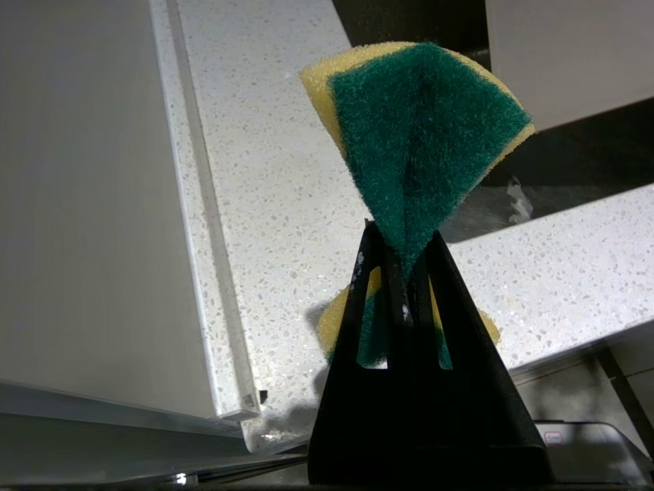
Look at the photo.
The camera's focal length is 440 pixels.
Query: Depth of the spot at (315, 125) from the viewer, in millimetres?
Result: 385 millimetres from the camera.
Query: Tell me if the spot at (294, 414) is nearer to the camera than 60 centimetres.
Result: Yes.
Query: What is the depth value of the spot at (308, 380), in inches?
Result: The spot at (308, 380) sits about 12 inches away.
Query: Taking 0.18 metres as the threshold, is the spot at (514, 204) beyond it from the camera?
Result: Yes.
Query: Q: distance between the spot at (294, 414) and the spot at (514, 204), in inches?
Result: Somewhere around 9 inches.
